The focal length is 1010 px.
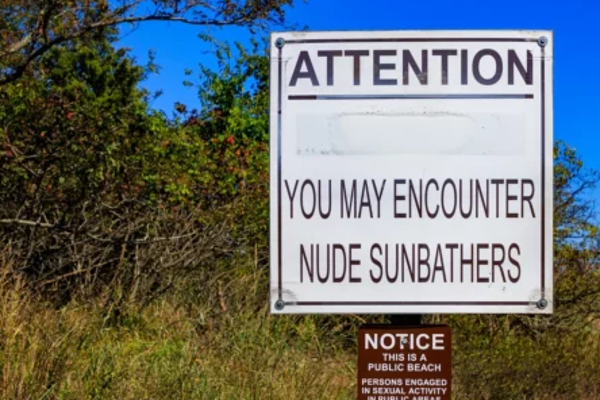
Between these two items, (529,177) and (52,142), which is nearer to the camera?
(529,177)

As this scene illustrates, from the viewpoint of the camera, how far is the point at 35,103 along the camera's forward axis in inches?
388

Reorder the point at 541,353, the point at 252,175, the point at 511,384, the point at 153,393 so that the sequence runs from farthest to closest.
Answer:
the point at 252,175 → the point at 541,353 → the point at 511,384 → the point at 153,393

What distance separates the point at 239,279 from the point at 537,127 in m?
6.69

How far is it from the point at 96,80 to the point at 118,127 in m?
15.4

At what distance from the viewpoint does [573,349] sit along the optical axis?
11.8 m

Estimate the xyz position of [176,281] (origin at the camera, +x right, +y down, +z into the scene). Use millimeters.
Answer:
(-1183, 785, 9791)

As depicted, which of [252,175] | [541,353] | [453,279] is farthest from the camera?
[252,175]

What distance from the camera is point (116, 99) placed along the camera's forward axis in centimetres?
974

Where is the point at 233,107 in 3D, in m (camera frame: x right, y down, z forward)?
(-1.43, -1.99, 21.97)

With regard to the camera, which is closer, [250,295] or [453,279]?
[453,279]

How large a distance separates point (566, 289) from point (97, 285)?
5.49 metres

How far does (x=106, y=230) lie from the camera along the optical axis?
9.48 meters

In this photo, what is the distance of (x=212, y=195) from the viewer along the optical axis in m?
12.4

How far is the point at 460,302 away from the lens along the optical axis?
3.47 meters

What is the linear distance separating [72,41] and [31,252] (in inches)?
89.3

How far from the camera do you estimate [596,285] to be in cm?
1184

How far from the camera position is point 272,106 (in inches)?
142

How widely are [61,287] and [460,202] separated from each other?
6.65 metres

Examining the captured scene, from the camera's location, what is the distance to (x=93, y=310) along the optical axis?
7.99 meters

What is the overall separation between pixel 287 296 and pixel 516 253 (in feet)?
2.68

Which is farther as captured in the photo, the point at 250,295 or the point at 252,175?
the point at 252,175

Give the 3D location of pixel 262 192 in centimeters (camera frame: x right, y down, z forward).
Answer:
(-45, -9, 1235)
